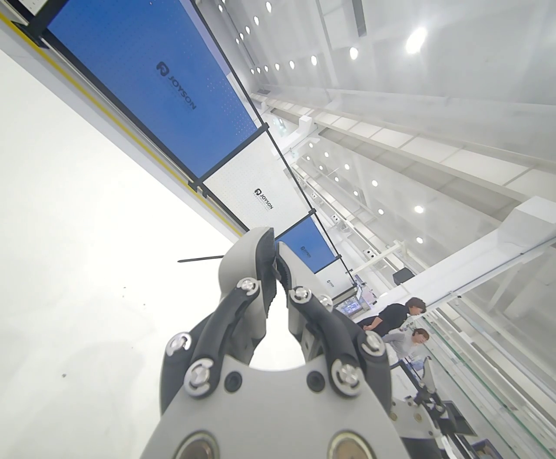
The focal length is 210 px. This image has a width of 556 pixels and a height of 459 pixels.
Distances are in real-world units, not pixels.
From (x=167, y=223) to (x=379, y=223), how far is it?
5.954 meters

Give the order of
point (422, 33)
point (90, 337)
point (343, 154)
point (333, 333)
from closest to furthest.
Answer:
point (333, 333) → point (90, 337) → point (422, 33) → point (343, 154)

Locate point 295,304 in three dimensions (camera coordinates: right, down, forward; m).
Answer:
(0.010, 0.026, 0.084)

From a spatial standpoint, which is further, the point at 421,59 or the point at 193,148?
the point at 421,59

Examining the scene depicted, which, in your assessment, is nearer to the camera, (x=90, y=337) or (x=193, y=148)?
(x=90, y=337)

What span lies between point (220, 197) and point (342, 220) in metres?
4.264

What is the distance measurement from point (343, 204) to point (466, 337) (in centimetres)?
418.0

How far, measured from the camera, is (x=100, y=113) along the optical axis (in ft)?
4.727

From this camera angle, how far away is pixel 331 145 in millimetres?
5601

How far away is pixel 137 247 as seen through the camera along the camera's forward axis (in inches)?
10.75

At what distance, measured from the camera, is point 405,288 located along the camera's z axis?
3.678 meters

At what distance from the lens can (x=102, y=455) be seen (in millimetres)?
126

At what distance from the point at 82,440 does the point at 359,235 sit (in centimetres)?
587.4

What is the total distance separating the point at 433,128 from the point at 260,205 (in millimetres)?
3085

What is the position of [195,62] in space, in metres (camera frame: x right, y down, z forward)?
(-0.649, -1.527, 1.635)

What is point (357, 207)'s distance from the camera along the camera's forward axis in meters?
5.860

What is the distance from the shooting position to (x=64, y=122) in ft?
0.915

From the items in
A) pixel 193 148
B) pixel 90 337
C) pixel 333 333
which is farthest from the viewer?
pixel 193 148

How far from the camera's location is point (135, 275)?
0.244 meters

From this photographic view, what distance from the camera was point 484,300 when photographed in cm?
356.6

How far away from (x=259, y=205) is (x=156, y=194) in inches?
86.84

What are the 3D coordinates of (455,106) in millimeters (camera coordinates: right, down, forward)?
(2567, -1923, 2655)
